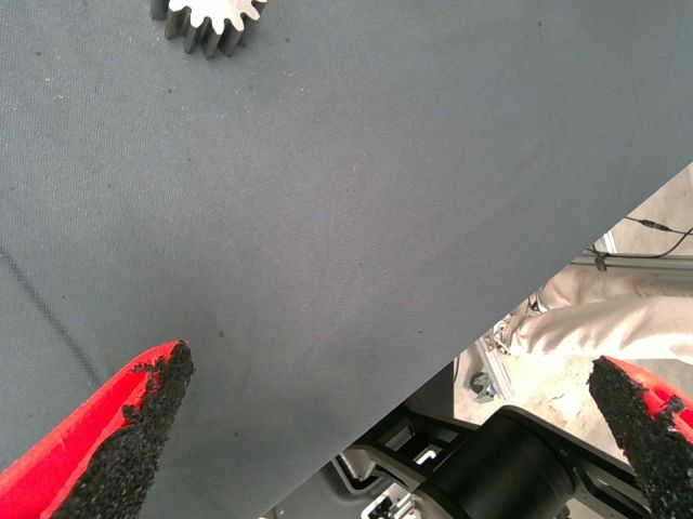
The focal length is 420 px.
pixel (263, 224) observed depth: 19.0 cm
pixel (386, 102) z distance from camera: 21.6 cm
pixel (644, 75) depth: 32.0 cm
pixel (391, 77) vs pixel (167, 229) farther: Pixel (391, 77)
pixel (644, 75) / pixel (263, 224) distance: 32.1 cm
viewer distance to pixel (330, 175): 20.4 cm
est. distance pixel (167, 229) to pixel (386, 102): 12.4 cm
